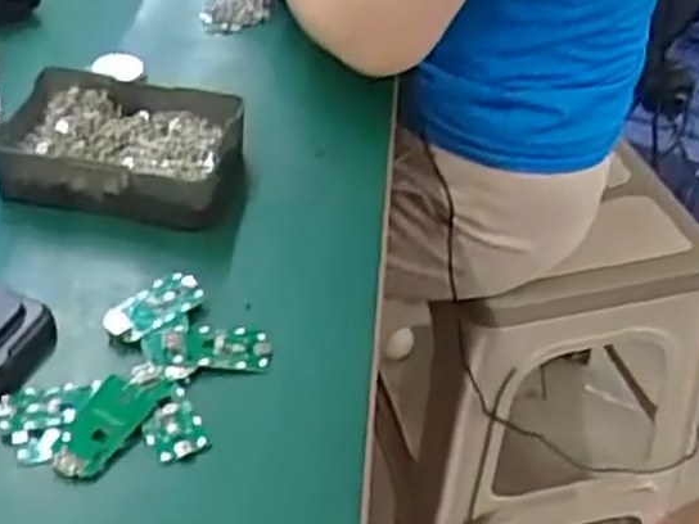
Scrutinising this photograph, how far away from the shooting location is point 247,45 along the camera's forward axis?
86.9cm

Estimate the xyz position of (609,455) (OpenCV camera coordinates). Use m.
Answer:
(0.409, 0.304, 1.493)

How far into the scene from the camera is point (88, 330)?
575 millimetres

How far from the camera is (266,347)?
57.2cm

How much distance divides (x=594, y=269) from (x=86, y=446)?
0.670m

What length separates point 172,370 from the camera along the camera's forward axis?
547 mm

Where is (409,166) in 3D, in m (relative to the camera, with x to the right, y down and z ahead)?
(0.057, -0.092, 0.903)

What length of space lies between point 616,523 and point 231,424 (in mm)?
891

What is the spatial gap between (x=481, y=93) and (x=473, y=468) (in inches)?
19.23

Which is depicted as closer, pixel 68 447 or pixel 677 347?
pixel 68 447

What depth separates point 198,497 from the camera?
50.2 cm

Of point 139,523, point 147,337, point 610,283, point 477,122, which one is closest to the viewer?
point 139,523

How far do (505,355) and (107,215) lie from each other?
51.3 cm

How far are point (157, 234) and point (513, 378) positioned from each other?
524 mm

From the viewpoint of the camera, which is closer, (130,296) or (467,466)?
(130,296)

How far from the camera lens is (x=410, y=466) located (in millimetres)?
1264

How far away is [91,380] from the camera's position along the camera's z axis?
21.25 inches

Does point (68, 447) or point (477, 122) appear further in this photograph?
point (477, 122)

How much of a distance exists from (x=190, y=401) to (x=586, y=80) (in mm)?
494

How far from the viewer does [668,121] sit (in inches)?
57.10

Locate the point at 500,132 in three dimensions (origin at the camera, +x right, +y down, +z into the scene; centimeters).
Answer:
(13.7, -11.7, 85.8)

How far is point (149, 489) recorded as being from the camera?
49.9 centimetres

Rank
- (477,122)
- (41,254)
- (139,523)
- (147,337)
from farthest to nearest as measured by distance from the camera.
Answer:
(477,122), (41,254), (147,337), (139,523)
